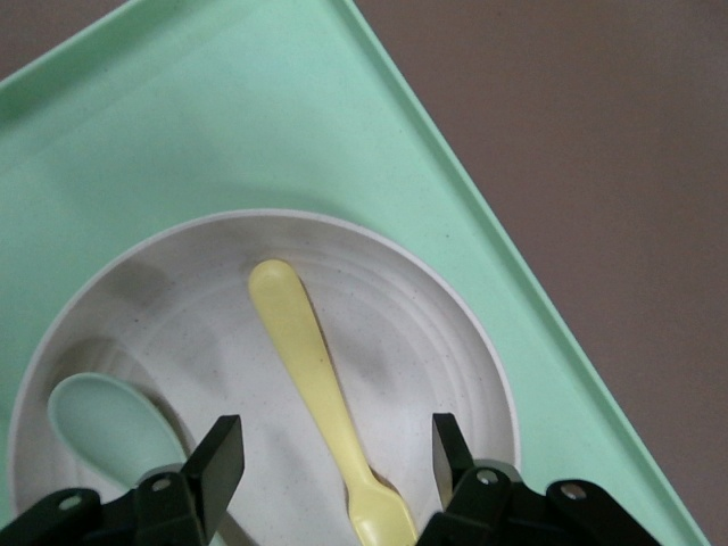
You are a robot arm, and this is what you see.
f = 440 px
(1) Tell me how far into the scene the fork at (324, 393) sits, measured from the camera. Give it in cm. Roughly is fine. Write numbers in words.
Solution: Nineteen centimetres
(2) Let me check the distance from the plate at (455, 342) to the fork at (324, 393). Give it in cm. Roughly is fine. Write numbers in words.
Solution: Six centimetres
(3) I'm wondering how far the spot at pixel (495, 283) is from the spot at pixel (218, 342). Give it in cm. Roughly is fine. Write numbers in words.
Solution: Thirteen centimetres
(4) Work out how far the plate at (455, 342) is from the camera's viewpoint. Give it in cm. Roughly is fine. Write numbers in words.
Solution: Nineteen centimetres
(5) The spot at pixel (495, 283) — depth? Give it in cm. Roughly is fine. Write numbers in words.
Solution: Twenty centimetres
